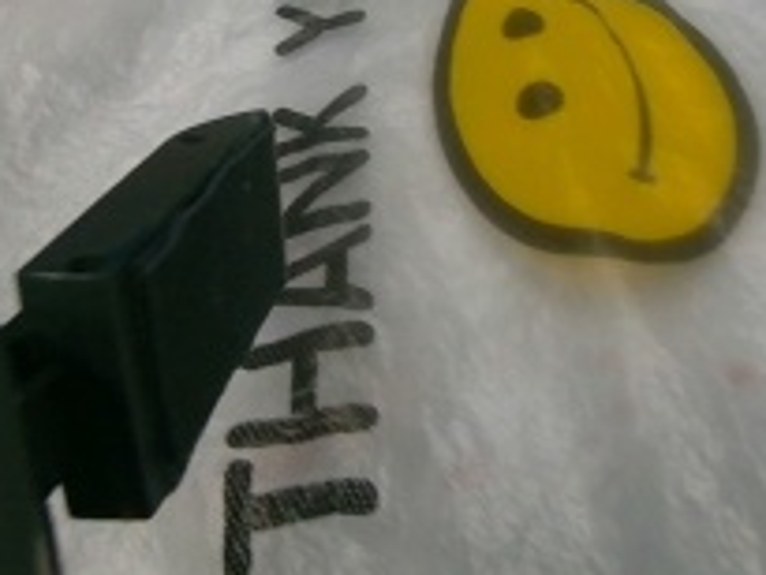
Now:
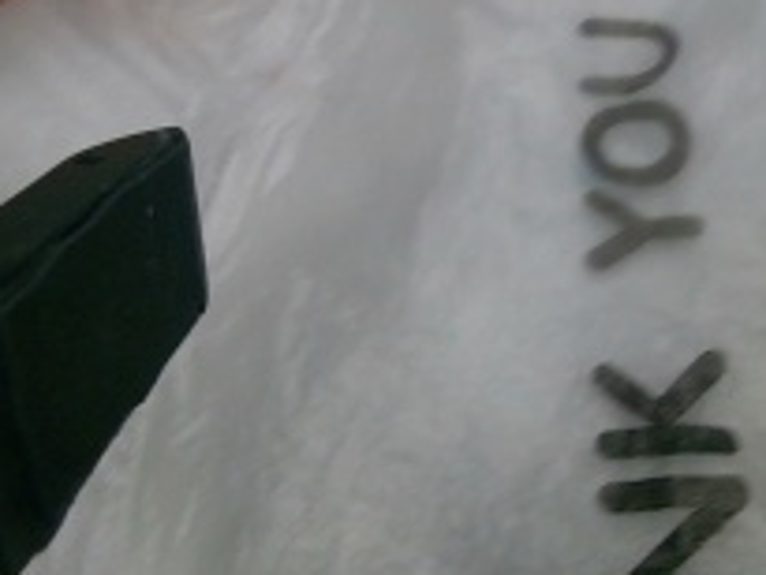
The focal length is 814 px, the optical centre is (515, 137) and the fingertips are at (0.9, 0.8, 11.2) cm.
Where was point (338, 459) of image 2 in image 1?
[64, 183]
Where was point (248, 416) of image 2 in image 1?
out of view
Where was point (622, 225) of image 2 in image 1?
[304, 24]
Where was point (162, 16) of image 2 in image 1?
out of view
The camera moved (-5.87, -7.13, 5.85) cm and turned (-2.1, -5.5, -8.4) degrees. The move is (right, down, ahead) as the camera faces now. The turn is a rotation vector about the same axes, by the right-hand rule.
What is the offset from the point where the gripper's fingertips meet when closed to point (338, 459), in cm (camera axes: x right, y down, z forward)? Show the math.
In image 1: (64, 183)
Lens distortion: small
Corrected for the turn = (64, 183) rotated by (2.1, 5.5, 8.4) degrees = (161, 94)
Disparity in y = 94 - 459 = -365 px
Pixels from centre = 94 - 137 = -43 px
Depth = (focal length * move down - pixels from centre * move ahead) / disparity = (814 * (-7.13) - (-43) * 5.85) / (-365) = (-5803.82 - (-251.55)) / (-365) = -5552.27 / (-365) = 15.2 cm
Right of the camera = (x - centre x) * depth / focal length = (338 - 515) * 15.2 / 814 = -3.3 cm
Down from the camera = (y - centre y) * depth / focal length = (459 - 137) * 15.2 / 814 = 6.0 cm
From the fingertips = (right, down, depth) - fingertips = (-3.3, 6.0, 15.2) - (0.9, 0.8, 11.2) = (-4.2, 5.2, 4.0) cm
Between the fingers? no
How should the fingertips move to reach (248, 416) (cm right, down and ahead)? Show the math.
In image 1: out of view, so can't triangulate
Estimated depth ≈ 16.5 cm
Right of the camera = (x - centre x) * depth / focal length = (248 - 515) * 16.5 / 814 = -5.4 cm
Down from the camera = (y - centre y) * depth / focal length = (416 - 137) * 16.5 / 814 = 5.7 cm
From the fingertips = (right, down, depth) - fingertips = (-5.4, 5.7, 16.5) - (0.9, 0.8, 11.2) = (-6.3, 4.9, 5.3) cm
Between the fingers? no
